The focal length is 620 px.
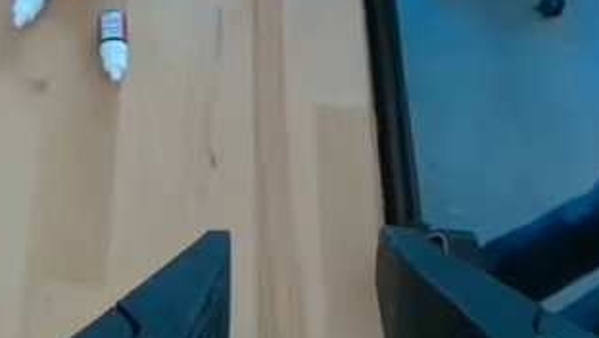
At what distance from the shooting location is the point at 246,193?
1.364ft

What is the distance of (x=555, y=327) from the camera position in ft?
0.238

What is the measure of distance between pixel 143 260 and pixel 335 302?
0.421ft

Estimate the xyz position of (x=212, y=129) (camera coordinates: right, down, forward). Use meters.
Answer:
(-0.061, -0.027, 0.422)

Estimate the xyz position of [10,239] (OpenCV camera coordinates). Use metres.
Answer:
(-0.170, 0.041, 0.349)

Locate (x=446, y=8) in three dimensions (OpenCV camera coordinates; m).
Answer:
(0.393, -0.437, 1.729)

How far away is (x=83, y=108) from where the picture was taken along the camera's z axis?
0.392 m

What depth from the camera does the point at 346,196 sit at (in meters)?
0.444

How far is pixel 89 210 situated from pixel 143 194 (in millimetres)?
35

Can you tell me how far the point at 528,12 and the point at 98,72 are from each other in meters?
1.681

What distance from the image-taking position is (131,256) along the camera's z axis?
0.372 meters

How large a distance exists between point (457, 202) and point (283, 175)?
1.156m

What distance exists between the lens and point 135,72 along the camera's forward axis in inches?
16.30

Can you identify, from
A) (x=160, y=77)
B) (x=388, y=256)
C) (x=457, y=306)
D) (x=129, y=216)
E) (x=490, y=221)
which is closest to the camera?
(x=457, y=306)

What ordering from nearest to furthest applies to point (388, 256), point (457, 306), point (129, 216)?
point (457, 306)
point (388, 256)
point (129, 216)

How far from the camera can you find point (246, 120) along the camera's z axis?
1.423 feet

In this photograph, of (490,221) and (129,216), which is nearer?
(129,216)

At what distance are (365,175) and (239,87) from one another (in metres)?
0.111

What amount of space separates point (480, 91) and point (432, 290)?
1.663 metres

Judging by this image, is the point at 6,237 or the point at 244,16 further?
the point at 244,16

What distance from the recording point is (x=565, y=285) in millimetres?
1069

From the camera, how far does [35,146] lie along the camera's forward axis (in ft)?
1.219

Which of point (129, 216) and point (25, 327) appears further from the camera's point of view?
point (129, 216)
